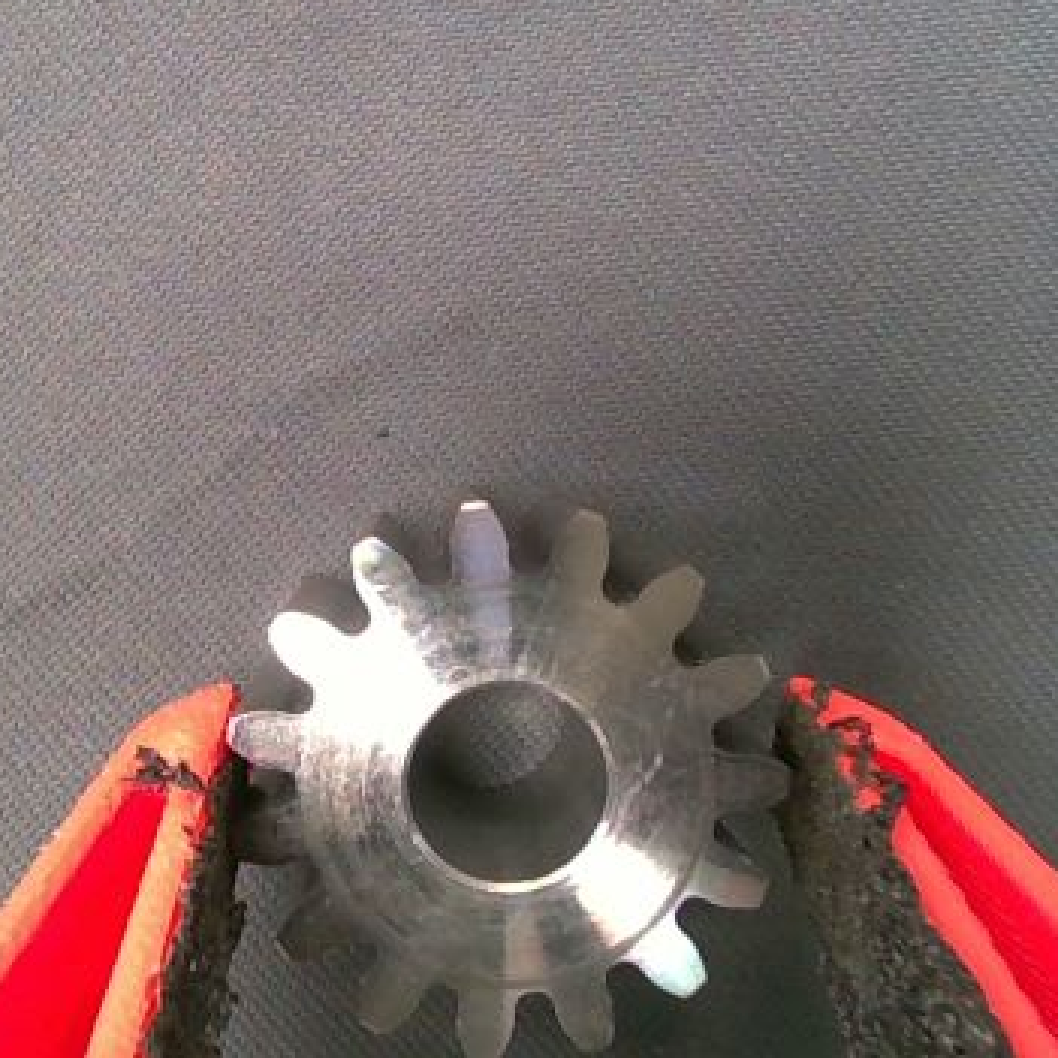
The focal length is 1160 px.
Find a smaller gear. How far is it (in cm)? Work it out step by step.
Pixel: (501, 812)
Opposite edges: (478, 506), (536, 991)
Size in the image = √((536 - 478)² + (991 - 506)²) = 488 px
Actual size ≈ 3.5 cm
Depth = focal length × actual size / size in the image = 1160 × 3.5 / 488 = 8.3 cm
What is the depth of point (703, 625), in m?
0.105
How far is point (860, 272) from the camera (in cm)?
10.5
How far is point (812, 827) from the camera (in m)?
0.086
